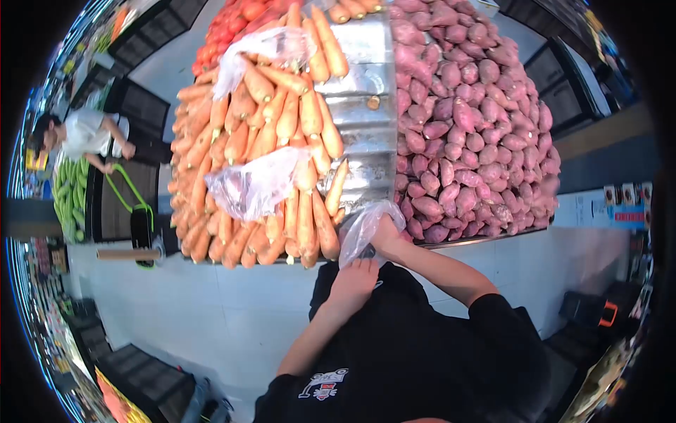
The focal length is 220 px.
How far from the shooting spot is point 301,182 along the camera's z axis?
0.507 m

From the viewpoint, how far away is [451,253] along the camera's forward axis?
2.046 m

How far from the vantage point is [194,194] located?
51.5 centimetres

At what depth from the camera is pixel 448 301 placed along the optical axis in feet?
1.477

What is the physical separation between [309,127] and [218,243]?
0.441 metres

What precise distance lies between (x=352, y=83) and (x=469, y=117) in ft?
0.947

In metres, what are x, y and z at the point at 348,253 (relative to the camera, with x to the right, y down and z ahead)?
(0.026, 0.075, 0.492)

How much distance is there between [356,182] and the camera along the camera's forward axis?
0.596 m

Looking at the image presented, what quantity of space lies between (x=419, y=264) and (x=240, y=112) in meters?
0.532

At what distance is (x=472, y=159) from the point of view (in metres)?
0.440

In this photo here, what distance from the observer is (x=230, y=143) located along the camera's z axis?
0.447 meters

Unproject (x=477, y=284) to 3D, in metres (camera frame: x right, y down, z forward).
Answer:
(0.305, 0.139, 0.384)

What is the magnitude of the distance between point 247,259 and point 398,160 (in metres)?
0.500

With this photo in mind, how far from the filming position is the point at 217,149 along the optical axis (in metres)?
0.464

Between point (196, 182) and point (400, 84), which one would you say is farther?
point (196, 182)

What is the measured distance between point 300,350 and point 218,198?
0.380m

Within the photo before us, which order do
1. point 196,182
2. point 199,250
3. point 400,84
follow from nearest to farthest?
point 400,84
point 196,182
point 199,250

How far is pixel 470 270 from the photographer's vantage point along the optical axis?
0.417m

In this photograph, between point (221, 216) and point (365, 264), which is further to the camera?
point (221, 216)

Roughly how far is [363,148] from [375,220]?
19.8cm

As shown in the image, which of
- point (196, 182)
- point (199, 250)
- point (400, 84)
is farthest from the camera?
point (199, 250)

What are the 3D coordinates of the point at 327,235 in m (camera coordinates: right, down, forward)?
(-0.027, 0.039, 0.576)
